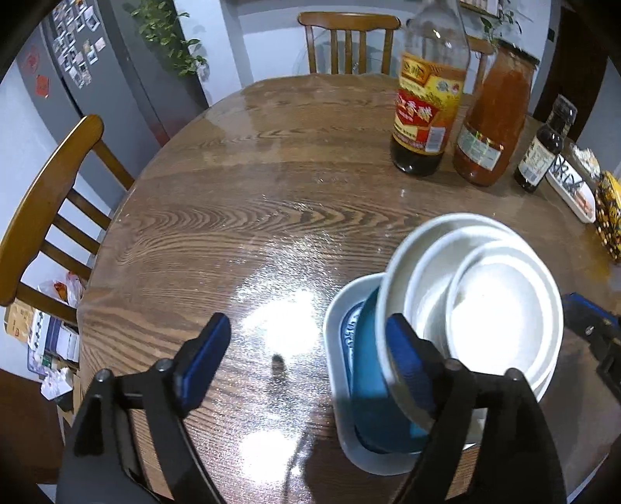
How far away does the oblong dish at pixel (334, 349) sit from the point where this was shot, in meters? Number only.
0.143
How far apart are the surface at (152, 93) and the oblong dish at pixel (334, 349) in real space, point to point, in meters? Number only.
1.164
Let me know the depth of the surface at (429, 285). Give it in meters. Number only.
0.123
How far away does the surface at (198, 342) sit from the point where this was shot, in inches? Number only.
3.1
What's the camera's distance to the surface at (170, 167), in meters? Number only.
0.300
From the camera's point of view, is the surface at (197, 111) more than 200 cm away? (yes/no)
No
